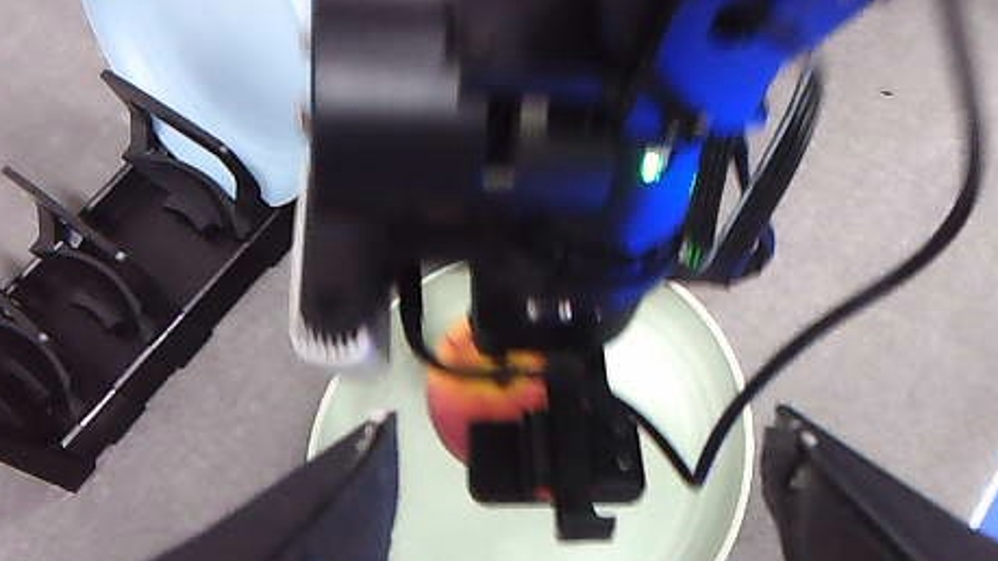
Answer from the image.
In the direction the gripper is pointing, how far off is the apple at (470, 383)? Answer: About 0.197 m.
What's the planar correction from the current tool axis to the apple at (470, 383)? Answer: Move the gripper 0.040 m left and 0.098 m down.
